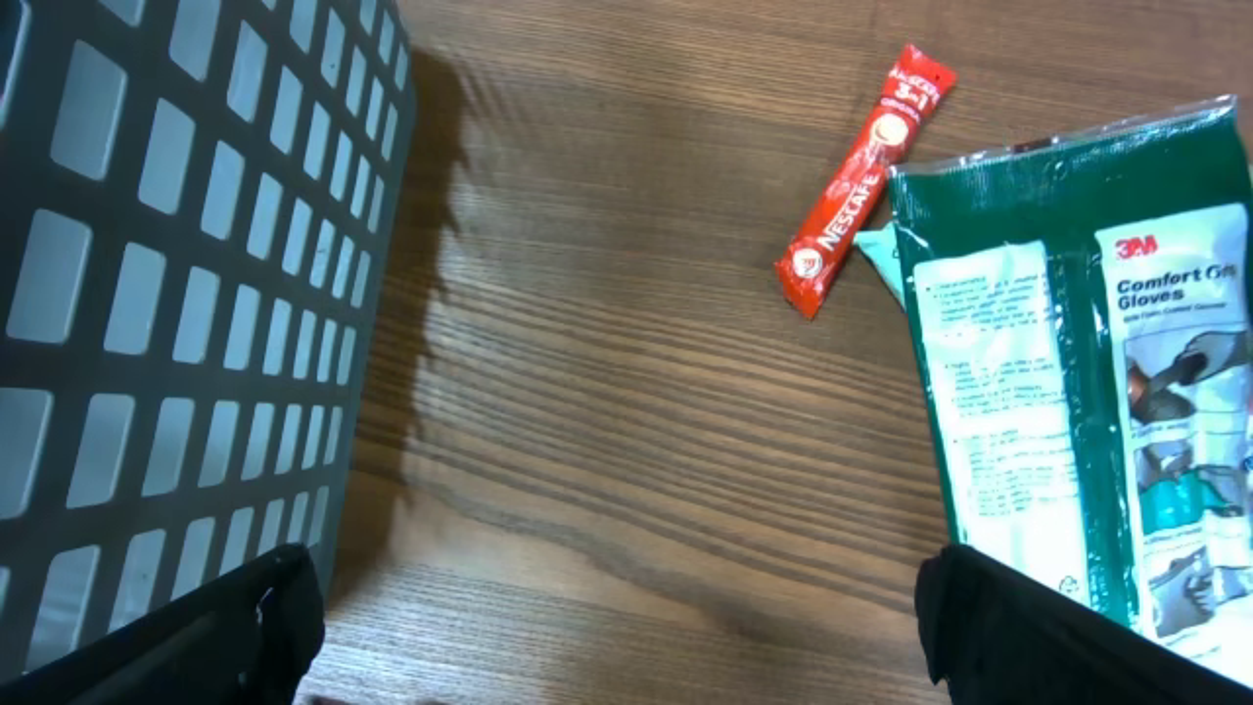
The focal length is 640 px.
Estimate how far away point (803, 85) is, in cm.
34.9
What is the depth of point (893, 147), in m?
0.330
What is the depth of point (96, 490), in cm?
14.8
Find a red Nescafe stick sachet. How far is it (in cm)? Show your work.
Pixel: (921, 79)
Endpoints: (788, 299), (932, 61)
Span in pixels = sqrt((932 - 788)^2 + (299 - 61)^2) = 278 px
Physical span: about 15.0 cm
Distance = focal length * physical span / span in pixels = 640 * 15.0 / 278 = 34.5 cm
